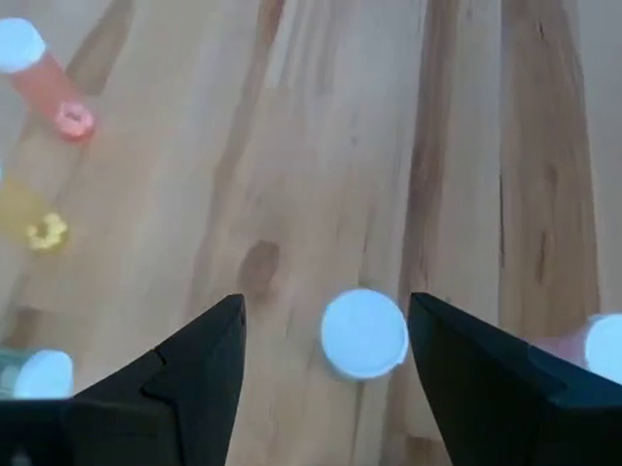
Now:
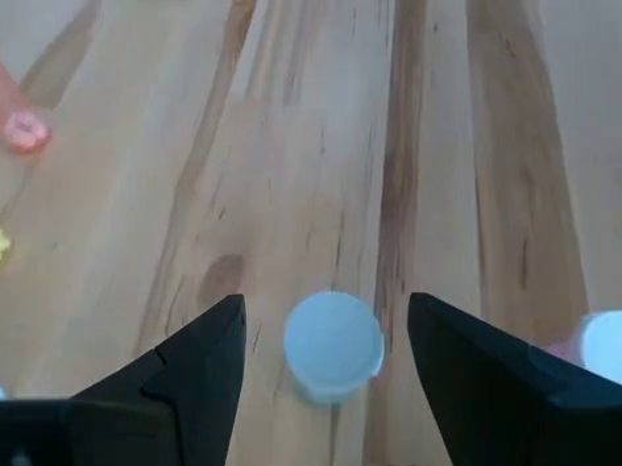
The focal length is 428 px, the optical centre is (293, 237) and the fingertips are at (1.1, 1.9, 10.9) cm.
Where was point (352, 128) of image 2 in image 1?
[382, 118]
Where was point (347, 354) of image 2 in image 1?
[371, 342]
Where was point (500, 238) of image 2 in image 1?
[520, 234]
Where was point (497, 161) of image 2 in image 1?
[523, 155]
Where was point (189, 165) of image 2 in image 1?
[227, 153]
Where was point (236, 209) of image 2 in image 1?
[271, 199]
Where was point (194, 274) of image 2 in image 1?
[233, 260]
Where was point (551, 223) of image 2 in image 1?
[571, 220]
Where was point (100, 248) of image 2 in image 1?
[147, 233]
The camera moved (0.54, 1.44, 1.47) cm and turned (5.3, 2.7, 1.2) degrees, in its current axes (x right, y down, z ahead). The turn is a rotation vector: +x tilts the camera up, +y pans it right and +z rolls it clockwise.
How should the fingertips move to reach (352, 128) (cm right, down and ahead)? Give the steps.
In image 1: (382, 118)
Lens distortion: small
Corrected for the turn = (382, 118) rotated by (-5.3, -2.7, -1.2) degrees = (357, 159)
Shift in y = 159 − 128 = 31 px
Pixels from centre = 159 − 237 = -78 px
Depth = (focal length × move down − pixels from centre × move ahead) ÷ shift = (428 × 1.44 − (-78) × 1.47) ÷ 31 = (616.32 − (-114.66)) ÷ 31 = 730.98 ÷ 31 = 23.6 cm
Right of the camera = (x − centre x) × depth ÷ focal length = (352 − 293) × 23.6 ÷ 428 = 3.3 cm
Down from the camera = (y − centre y) × depth ÷ focal length = (128 − 237) × 23.6 ÷ 428 = -6.0 cm
Offset = (right, down, depth) − fingertips = (3.3, -6.0, 23.6) − (1.1, 1.9, 10.9) = (2.2, -7.9, 12.7) cm
Between the fingers? no
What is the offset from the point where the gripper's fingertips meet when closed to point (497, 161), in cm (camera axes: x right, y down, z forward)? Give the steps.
In image 1: (523, 155)
Lens distortion: small
Corrected for the turn = (523, 155) rotated by (-5.3, -2.7, -1.2) degrees = (493, 192)
Shift in y = 192 − 161 = 31 px
Pixels from centre = 192 − 237 = -45 px
Depth = (focal length × move down − pixels from centre × move ahead) ÷ shift = (428 × 1.44 − (-45) × 1.47) ÷ 31 = (616.32 − (-66.15)) ÷ 31 = 682.47 ÷ 31 = 22.0 cm
Right of the camera = (x − centre x) × depth ÷ focal length = (497 − 293) × 22.0 ÷ 428 = 10.5 cm
Down from the camera = (y − centre y) × depth ÷ focal length = (161 − 237) × 22.0 ÷ 428 = -3.9 cm
Offset = (right, down, depth) − fingertips = (10.5, -3.9, 22.0) − (1.1, 1.9, 10.9) = (9.4, -5.8, 11.1) cm
Between the fingers? no
